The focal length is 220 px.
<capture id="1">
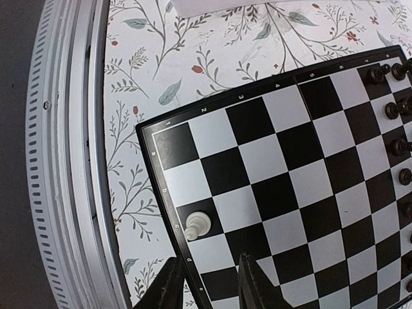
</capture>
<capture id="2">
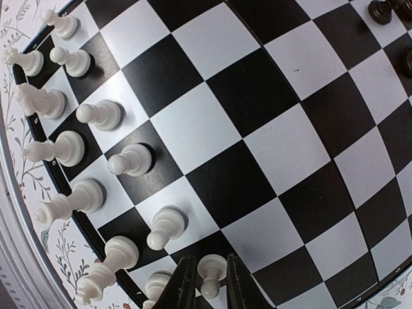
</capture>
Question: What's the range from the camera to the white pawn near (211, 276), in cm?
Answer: 9.2

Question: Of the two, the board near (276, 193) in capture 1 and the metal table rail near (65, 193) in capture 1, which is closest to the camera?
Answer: board

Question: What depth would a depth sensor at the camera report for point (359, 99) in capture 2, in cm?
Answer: 8.9

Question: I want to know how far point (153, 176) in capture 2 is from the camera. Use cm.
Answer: 10.3

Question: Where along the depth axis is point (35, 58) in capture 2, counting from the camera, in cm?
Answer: 10.1

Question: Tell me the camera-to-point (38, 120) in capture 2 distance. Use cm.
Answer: 11.0

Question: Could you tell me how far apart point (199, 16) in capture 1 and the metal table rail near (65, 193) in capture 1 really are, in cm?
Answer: 24.1

